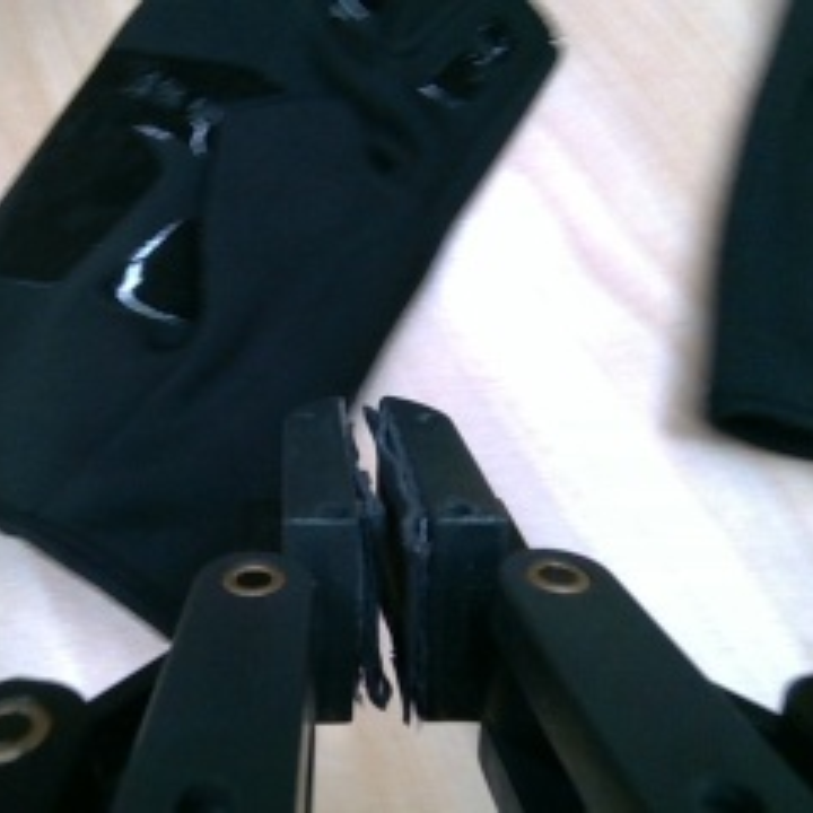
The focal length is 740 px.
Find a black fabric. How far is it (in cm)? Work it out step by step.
Position in the image: (177, 282)
Endpoints: (51, 136), (380, 339)
Size in pixels = √((380 − 51)² + (339 − 136)²) = 387 px
Physical size ≈ 8.9 cm
Depth = focal length × physical size / size in pixels = 740 × 8.9 / 387 = 17.0 cm
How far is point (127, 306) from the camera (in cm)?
15.4
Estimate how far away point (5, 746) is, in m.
0.06
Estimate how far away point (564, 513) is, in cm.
16.3
